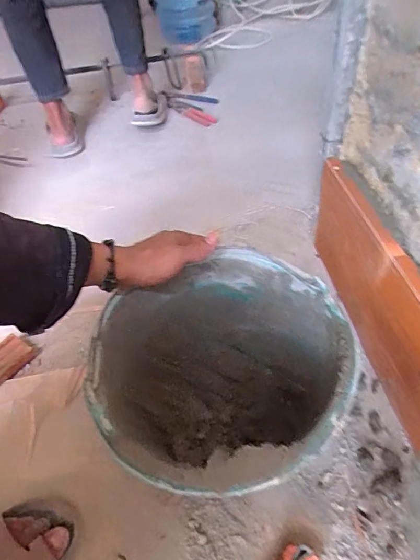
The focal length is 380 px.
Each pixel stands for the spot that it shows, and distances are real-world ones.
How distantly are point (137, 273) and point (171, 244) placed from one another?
0.163 ft

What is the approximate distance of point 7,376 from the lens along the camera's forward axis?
582 millimetres

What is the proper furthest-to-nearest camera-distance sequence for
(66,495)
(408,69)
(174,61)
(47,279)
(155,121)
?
(174,61) > (155,121) > (66,495) > (408,69) > (47,279)

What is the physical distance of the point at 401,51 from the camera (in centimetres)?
39.9

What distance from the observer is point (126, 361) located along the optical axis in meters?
0.448

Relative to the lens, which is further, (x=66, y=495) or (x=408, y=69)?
(x=66, y=495)

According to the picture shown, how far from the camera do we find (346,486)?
0.432 m

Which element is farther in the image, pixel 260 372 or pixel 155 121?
pixel 155 121

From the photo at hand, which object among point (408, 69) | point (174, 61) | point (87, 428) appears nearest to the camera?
point (408, 69)

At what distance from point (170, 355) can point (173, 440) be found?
120mm

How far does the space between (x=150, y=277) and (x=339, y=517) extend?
336 millimetres

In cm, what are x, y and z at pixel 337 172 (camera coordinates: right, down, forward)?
(19.1, -16.2, 56.3)

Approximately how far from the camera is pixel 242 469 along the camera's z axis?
0.959ft

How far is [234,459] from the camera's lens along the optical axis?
297 mm

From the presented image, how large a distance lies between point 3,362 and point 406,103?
650 mm

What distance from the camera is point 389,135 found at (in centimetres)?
45.5

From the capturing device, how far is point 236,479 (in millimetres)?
290

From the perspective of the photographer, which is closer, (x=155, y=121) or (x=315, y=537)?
(x=315, y=537)

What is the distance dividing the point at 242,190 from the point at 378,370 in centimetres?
51.8

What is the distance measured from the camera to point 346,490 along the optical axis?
428mm

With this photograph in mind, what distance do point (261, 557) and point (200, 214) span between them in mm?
684

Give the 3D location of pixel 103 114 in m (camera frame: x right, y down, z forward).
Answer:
(-0.347, -0.539, 1.222)

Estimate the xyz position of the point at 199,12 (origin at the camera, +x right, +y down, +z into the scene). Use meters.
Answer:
(-0.048, -1.191, 1.674)
